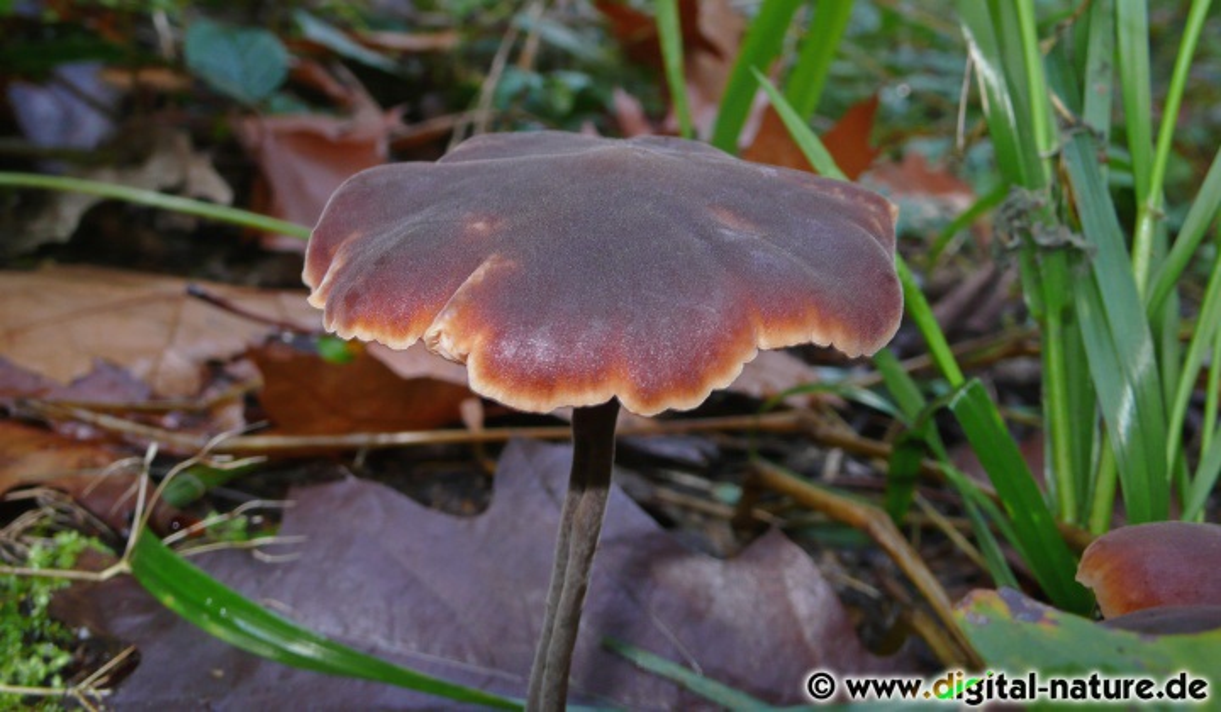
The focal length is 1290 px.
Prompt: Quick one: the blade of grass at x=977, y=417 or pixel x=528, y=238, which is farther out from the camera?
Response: The blade of grass at x=977, y=417.

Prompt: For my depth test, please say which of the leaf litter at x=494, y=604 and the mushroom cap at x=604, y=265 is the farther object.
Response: The leaf litter.

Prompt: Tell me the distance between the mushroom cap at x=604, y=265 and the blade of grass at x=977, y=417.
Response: 4.6 centimeters.

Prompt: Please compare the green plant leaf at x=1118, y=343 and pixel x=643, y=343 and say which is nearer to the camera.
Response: Pixel x=643, y=343.

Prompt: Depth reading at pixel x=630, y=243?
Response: 10.0 centimeters.

